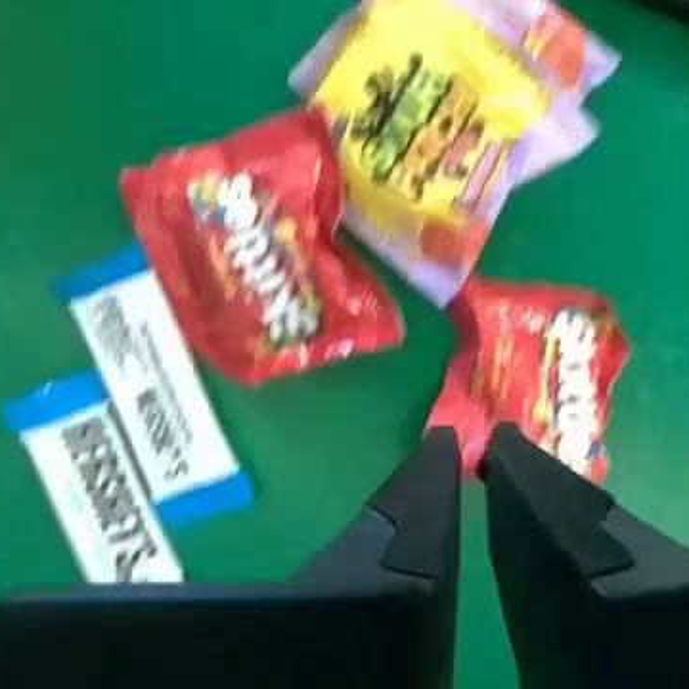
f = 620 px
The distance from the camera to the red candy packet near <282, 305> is 20.1 cm.
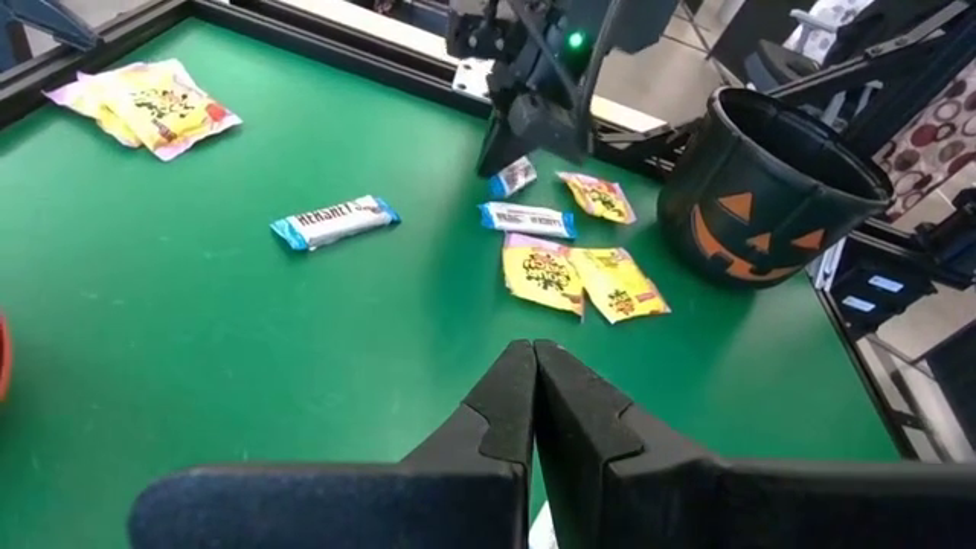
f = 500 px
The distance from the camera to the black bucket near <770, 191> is 38.4 cm.
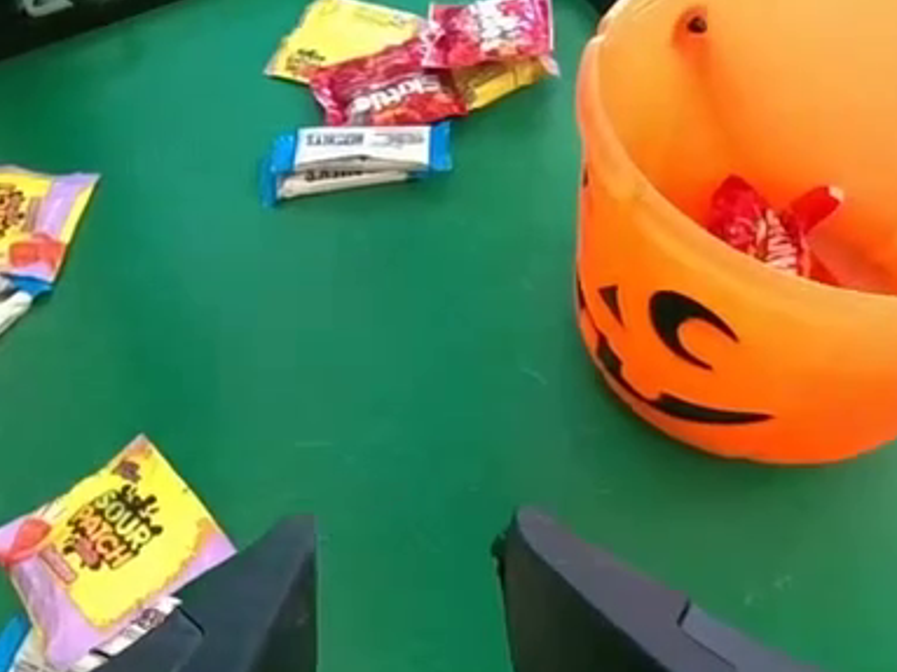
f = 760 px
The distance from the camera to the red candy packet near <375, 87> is 43.1 cm.
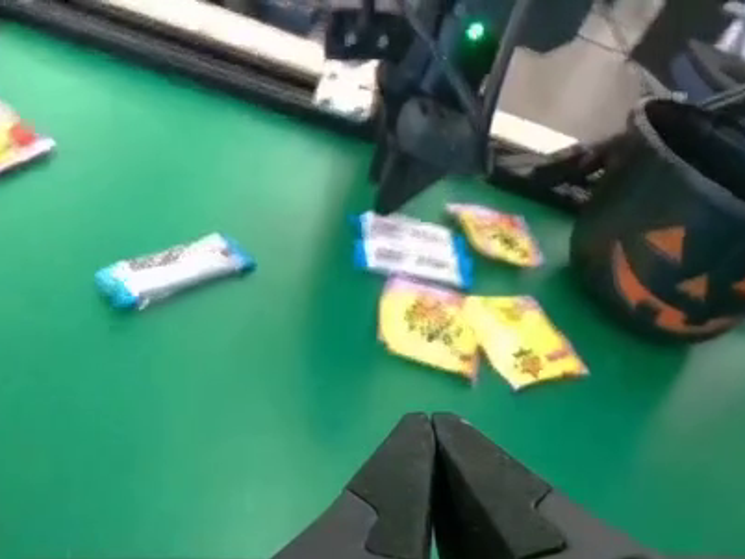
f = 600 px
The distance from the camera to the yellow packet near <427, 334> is 39.1 cm.
